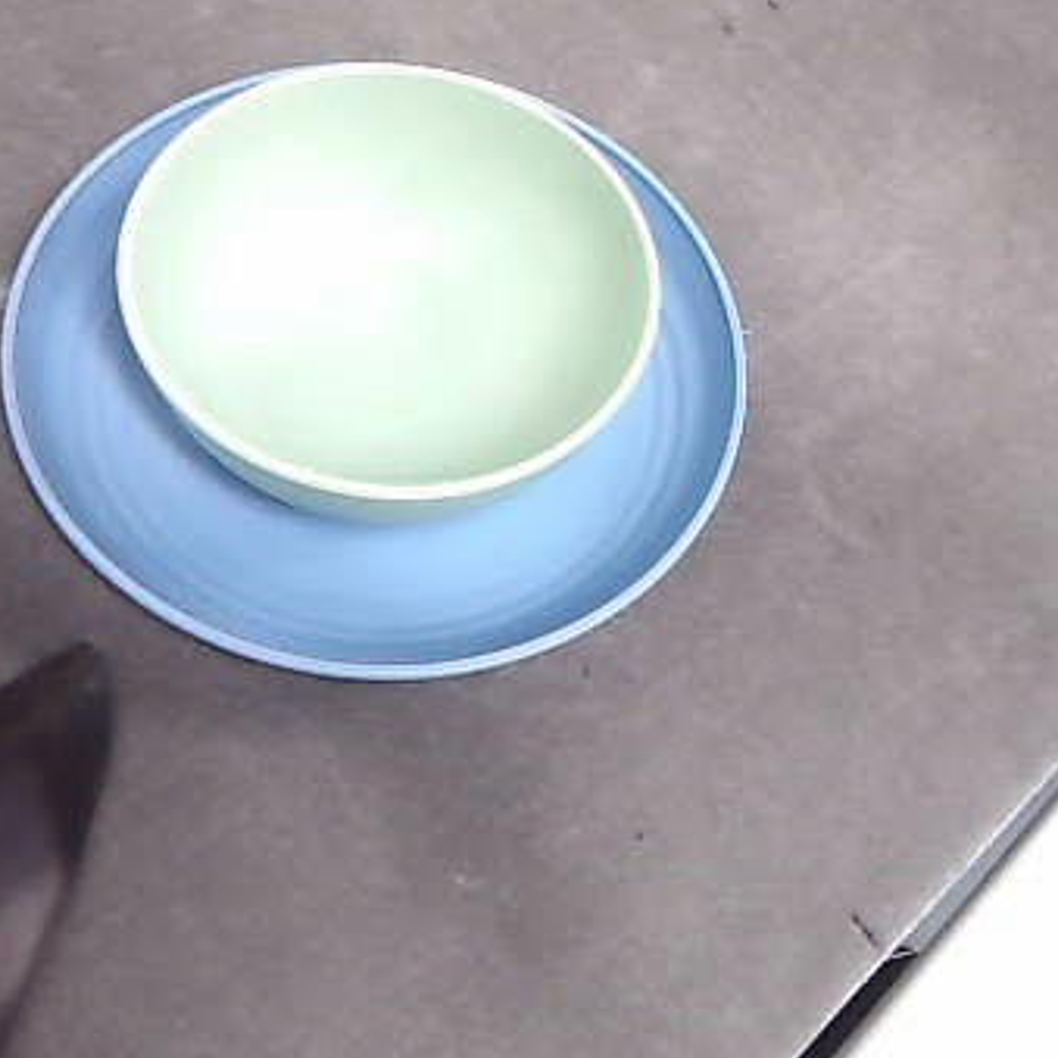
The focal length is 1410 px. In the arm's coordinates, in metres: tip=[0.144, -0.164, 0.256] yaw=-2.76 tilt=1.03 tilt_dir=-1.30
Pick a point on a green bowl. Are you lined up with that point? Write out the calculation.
Green bowl: at (385, 276)
Where the gripper would land if lowered vertically: below the picture
Offset right in the picture ≈ -0.039 m
Offset up in the picture ≈ 0.223 m
Picture right, in the arm's axes = (cos(yaw), sin(yaw)) = (cos(-2.76), sin(-2.76)) = (-0.928, -0.372)
Picture up, in the arm's axes = (-sin(yaw), cos(yaw)) = (0.372, -0.928)
Move = offset right × picture right + offset up × picture up = -0.039 × (-0.928, -0.372) + 0.223 × (0.372, -0.928) = (0.119, -0.192) m
New position = tip + move = (0.144, -0.164) + (0.119, -0.192) = (0.263, -0.356) m
Distance to move = √(0.119² + (-0.192)²) = 0.226 m
Lined up (within 0.02 m)? 0.226 ≥ 0.02, so no
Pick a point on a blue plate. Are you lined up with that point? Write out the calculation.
Blue plate: at (619, 488)
Where the gripper would land if lowered vertically: below the picture
Offset right in the picture ≈ 0.033 m
Offset up in the picture ≈ 0.156 m
Picture right, in the arm's axes = (cos(yaw), sin(yaw)) = (cos(-2.76), sin(-2.76)) = (-0.928, -0.372)
Picture up, in the arm's axes = (-sin(yaw), cos(yaw)) = (0.372, -0.928)
Move = offset right × picture right + offset up × picture up = 0.033 × (-0.928, -0.372) + 0.156 × (0.372, -0.928) = (0.027, -0.157) m
New position = tip + move = (0.144, -0.164) + (0.027, -0.157) = (0.171, -0.321) m
Distance to move = √(0.027² + (-0.157)²) = 0.159 m
Lined up (within 0.02 m)? 0.159 ≥ 0.02, so no
